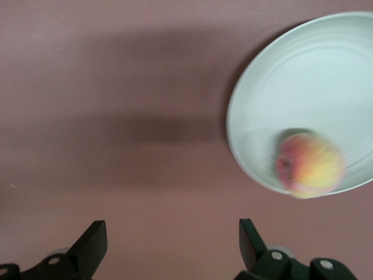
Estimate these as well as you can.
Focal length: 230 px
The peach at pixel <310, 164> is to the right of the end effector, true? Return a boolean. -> True
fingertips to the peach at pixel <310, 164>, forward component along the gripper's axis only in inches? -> 3.7
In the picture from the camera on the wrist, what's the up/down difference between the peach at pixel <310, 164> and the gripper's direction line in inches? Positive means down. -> -0.9
